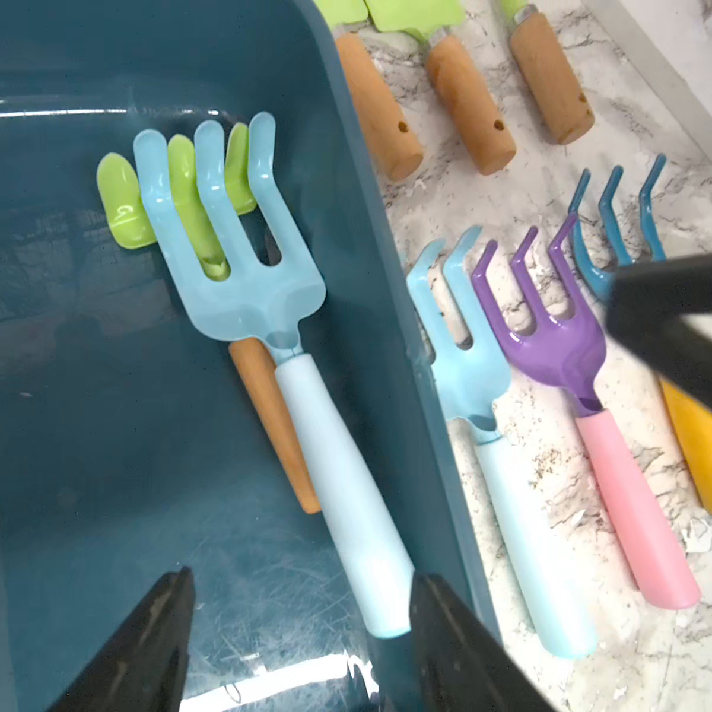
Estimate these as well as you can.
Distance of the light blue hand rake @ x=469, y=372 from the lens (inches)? 8.7 inches.
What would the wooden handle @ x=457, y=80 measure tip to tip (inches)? 3.3 inches.
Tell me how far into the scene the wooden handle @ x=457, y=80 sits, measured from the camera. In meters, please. 0.242 meters.
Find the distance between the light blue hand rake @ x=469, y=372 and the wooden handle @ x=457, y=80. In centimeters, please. 16.7 centimeters.
